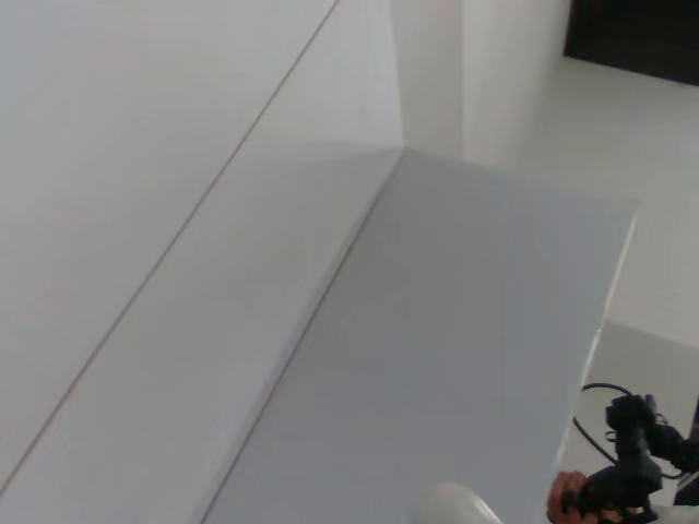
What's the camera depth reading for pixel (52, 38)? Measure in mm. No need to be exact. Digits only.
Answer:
437
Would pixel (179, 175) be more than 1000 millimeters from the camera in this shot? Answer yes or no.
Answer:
No.
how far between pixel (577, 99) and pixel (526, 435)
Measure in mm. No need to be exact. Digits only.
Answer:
1732
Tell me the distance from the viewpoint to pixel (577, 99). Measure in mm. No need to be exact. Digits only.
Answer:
2275
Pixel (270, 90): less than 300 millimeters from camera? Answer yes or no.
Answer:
No.
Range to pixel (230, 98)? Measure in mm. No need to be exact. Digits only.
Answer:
633
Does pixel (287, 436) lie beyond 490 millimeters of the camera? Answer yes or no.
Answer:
Yes.
